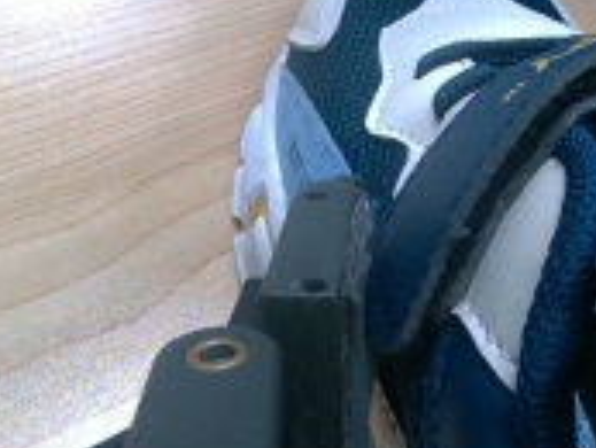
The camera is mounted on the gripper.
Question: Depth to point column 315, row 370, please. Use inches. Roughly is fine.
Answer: 3 in

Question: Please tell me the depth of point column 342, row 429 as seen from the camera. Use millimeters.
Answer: 80 mm

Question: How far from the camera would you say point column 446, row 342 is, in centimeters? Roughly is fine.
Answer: 8 cm

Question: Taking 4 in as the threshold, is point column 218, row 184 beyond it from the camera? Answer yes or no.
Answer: yes

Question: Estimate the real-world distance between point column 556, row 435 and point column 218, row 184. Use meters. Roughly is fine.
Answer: 0.13 m

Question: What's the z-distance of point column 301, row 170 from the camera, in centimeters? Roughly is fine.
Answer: 14 cm

